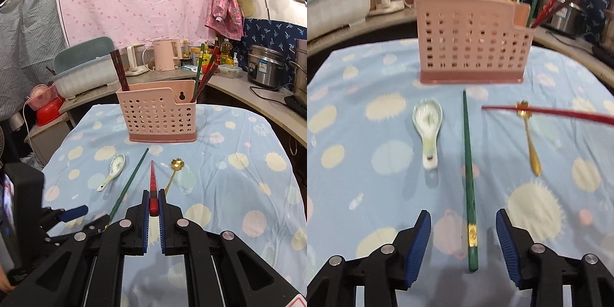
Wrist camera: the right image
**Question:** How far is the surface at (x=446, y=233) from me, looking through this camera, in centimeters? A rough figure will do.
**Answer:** 15 cm.

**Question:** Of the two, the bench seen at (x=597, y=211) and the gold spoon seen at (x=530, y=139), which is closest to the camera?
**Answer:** The bench.

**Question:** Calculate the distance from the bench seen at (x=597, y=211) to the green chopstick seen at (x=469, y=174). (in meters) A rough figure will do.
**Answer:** 0.16 m.

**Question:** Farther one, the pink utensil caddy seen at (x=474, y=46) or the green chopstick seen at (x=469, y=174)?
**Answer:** The pink utensil caddy.

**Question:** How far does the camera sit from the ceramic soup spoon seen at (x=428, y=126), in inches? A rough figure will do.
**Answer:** 9 in.

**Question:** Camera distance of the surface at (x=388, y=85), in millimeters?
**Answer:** 285 mm.

